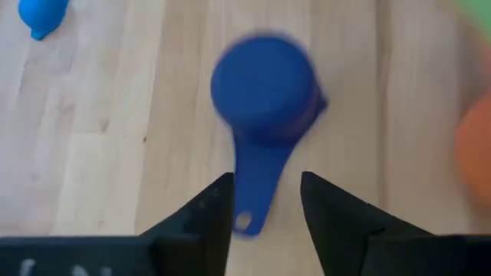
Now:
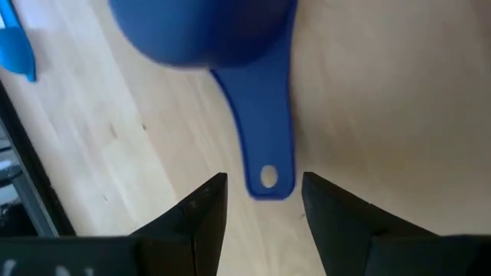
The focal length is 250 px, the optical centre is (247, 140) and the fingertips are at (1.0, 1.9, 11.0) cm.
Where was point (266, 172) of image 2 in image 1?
[242, 217]
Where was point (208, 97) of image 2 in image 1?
[220, 148]
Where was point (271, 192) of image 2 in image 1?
[243, 231]
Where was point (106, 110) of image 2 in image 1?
[109, 109]
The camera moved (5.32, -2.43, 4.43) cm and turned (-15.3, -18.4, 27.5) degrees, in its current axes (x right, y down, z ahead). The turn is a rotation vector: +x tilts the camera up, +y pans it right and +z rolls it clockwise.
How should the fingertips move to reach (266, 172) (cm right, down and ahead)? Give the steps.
Match in image 1: (242, 217)
Lens distortion: small
Corrected for the turn = (242, 217) rotated by (15.3, 18.4, -27.5) degrees = (342, 127)
Parallax in x = 342 - 266 = 76 px
Pixels from centre = 342 - 247 = 95 px
Depth = (focal length * move right - pixels from centre * move ahead) / parallax = (250 * 5.32 - 95 * 4.43) / 76 = (1330 - 420.85) / 76 = 909.15 / 76 = 12.0 cm
Right of the camera = (x - centre x) * depth / focal length = (266 - 247) * 12.0 / 250 = 0.9 cm
Down from the camera = (y - centre y) * depth / focal length = (172 - 140) * 12.0 / 250 = 1.5 cm
From the fingertips = (right, down, depth) - fingertips = (0.9, 1.5, 12.0) - (1.0, 1.9, 11.0) = (-0.1, -0.4, 1.0) cm
If I closed now, would that point be between the fingertips? maybe
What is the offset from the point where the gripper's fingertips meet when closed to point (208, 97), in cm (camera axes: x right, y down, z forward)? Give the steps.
Match in image 1: (220, 148)
Lens distortion: small
Corrected for the turn = (220, 148) rotated by (15.3, 18.4, -27.5) degrees = (289, 74)
Parallax in x = 289 - 208 = 81 px
Pixels from centre = 289 - 247 = 42 px
Depth = (focal length * move right - pixels from centre * move ahead) / parallax = (250 * 5.32 - 42 * 4.43) / 81 = (1330 - 186.06) / 81 = 1143.94 / 81 = 14.1 cm
Right of the camera = (x - centre x) * depth / focal length = (208 - 247) * 14.1 / 250 = -2.2 cm
Down from the camera = (y - centre y) * depth / focal length = (97 - 140) * 14.1 / 250 = -2.4 cm
From the fingertips = (right, down, depth) - fingertips = (-2.2, -2.4, 14.1) - (1.0, 1.9, 11.0) = (-3.2, -4.3, 3.1) cm
If I closed now, would that point be between the fingertips? no
